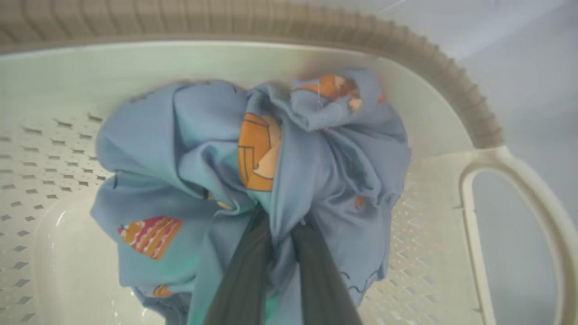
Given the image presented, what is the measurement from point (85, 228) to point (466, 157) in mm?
255

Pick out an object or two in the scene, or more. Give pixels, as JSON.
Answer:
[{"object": "clothes", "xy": [216, 154]}]

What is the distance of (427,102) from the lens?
0.10 meters

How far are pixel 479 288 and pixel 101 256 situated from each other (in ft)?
0.82

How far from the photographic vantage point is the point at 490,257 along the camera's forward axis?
300 mm

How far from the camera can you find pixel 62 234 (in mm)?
163

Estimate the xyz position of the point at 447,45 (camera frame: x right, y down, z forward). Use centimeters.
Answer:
(14.7, -10.2, 19.9)

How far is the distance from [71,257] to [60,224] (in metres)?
0.03

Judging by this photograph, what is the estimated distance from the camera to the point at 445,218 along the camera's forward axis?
0.367 ft

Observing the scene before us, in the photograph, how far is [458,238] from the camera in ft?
0.35

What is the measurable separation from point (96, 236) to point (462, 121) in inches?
9.89

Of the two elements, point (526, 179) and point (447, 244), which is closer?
point (526, 179)

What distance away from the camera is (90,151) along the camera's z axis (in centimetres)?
11.7

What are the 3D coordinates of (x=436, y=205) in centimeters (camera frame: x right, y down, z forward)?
(7.8, 2.6, 11.5)

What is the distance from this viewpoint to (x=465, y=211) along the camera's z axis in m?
0.10

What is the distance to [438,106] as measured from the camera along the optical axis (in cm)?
9.5

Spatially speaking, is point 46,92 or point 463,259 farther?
point 463,259
